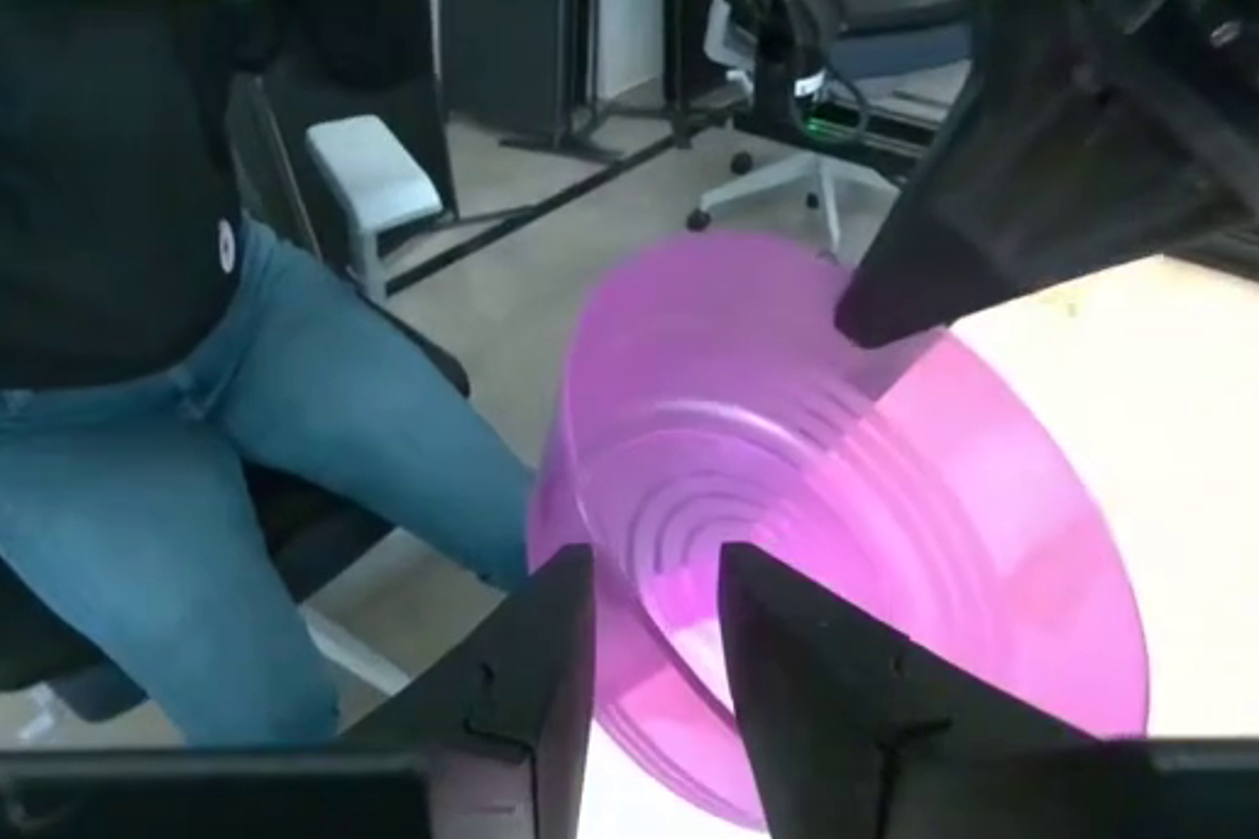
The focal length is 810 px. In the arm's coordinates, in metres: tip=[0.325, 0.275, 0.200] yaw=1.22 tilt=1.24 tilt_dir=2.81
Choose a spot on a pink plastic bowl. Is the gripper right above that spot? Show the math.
Pink plastic bowl: pixel (807, 446)
Spot straight below the gripper: below the image
Gap right in the image ≈ 0.039 m
Gap up in the image ≈ 0.074 m
Image right, in the arm's axes = (cos(yaw), sin(yaw)) = (cos(1.22), sin(1.22)) = (0.344, 0.939)
Image up, in the arm's axes = (-sin(yaw), cos(yaw)) = (-0.939, 0.344)
Move = gap right × image right + gap up × image up = 0.039 × (0.344, 0.939) + 0.074 × (-0.939, 0.344) = (-0.056, 0.062) m
Goal = tip + move = (0.325, 0.275) + (-0.056, 0.062) = (0.269, 0.337) m
Length of the move = √((-0.056)² + 0.062²) = 0.084 m
Lined up (within 0.02 m)? 0.084 ≥ 0.02, so no
